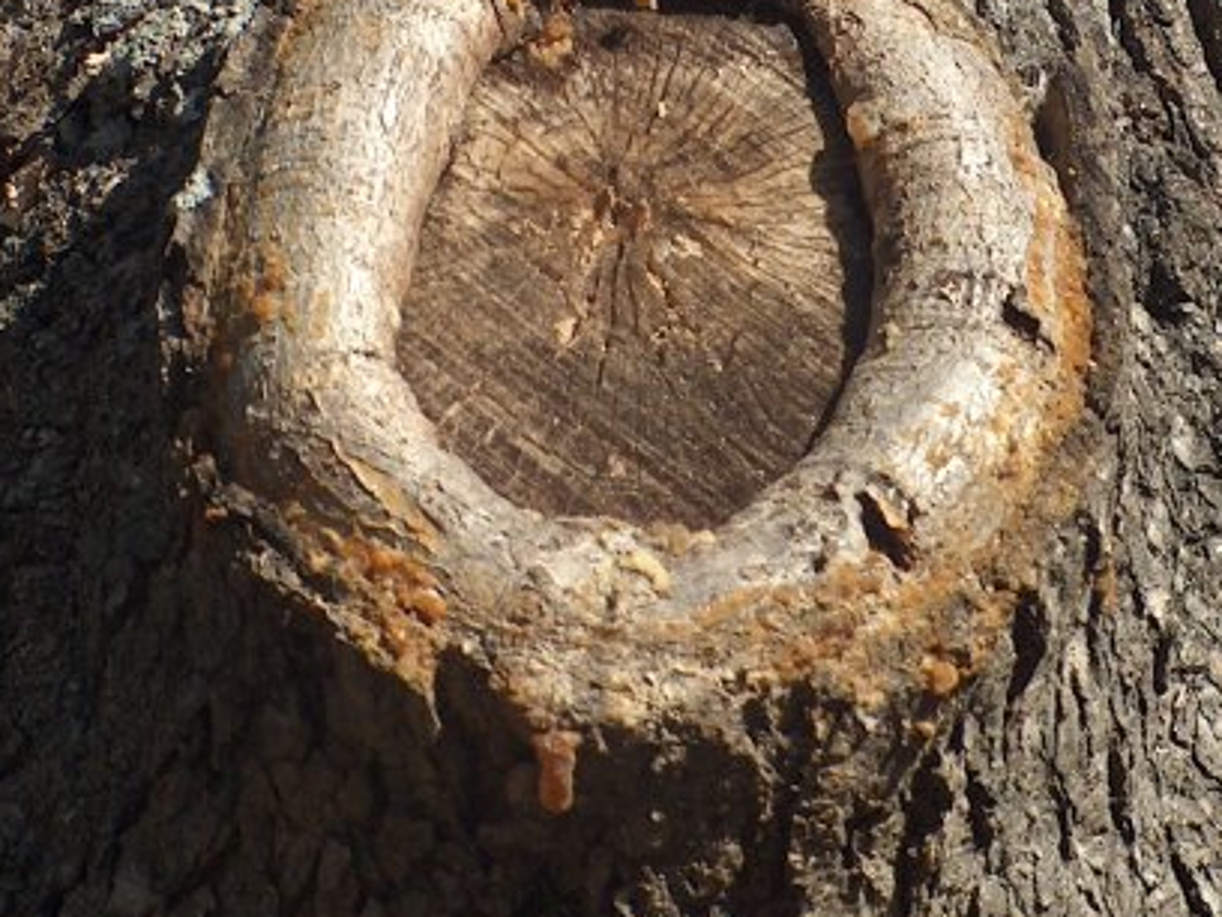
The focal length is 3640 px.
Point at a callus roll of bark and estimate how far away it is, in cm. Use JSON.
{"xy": [633, 322], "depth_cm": 68.2}
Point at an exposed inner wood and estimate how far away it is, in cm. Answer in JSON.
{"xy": [639, 268], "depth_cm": 68.8}
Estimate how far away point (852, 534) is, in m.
0.642
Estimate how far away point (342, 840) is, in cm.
64.8
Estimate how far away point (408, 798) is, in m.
0.640
